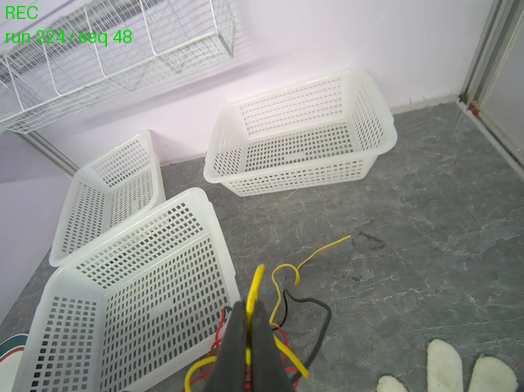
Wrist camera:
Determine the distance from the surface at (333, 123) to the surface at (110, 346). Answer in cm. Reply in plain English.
Roughly 64.9 cm in a straight line.
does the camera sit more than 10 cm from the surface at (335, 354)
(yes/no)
yes
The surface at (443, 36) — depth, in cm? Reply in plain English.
It's about 45.4 cm away.
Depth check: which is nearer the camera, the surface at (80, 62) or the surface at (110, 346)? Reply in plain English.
The surface at (110, 346) is closer to the camera.
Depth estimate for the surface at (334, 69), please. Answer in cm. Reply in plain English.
Roughly 50.8 cm from the viewpoint.
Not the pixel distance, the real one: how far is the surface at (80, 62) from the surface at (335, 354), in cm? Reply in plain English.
I get 75.0 cm.
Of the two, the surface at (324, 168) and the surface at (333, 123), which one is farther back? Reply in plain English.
The farther one is the surface at (333, 123).
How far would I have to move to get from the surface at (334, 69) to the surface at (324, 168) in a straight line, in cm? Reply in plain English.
I get 25.5 cm.
